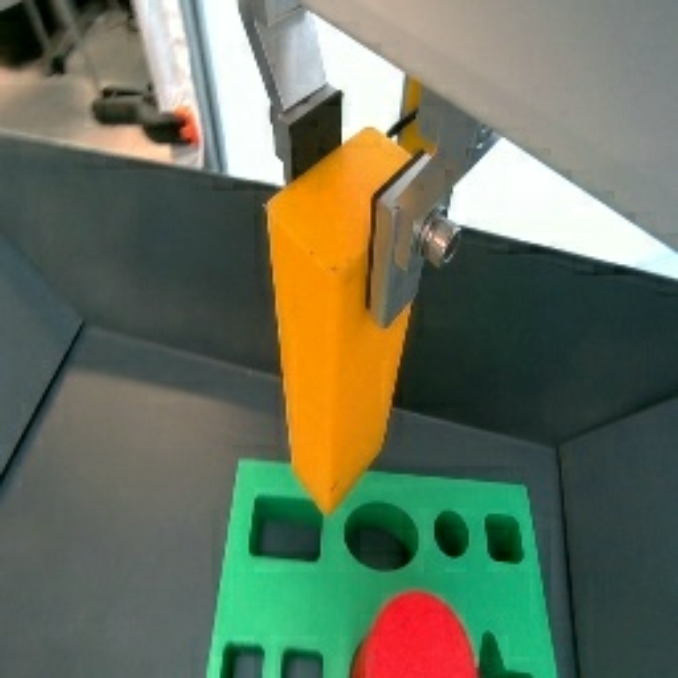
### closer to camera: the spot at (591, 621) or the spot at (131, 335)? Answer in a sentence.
It looks like the spot at (591, 621) is nearer.

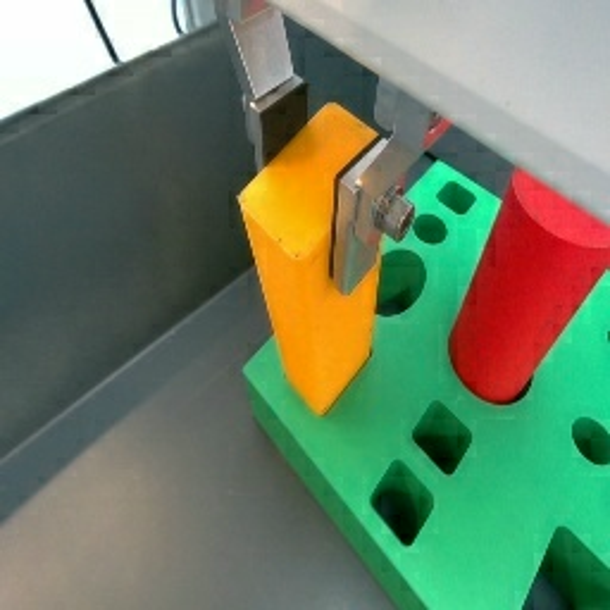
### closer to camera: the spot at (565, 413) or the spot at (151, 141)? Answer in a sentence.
It looks like the spot at (565, 413) is nearer.

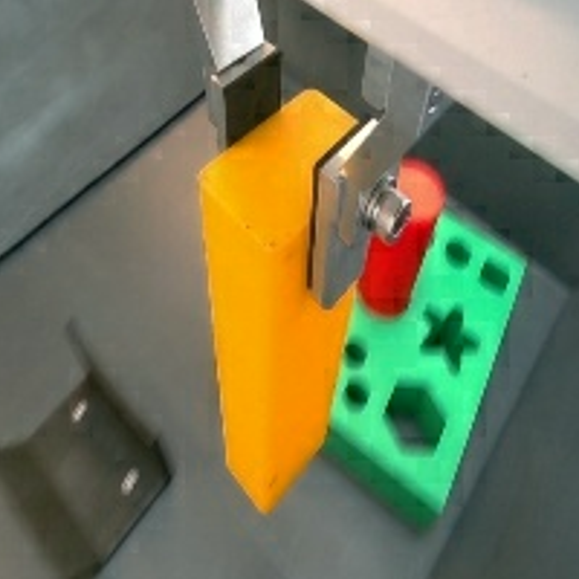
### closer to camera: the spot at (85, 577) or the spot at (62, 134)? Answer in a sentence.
It looks like the spot at (85, 577) is nearer.

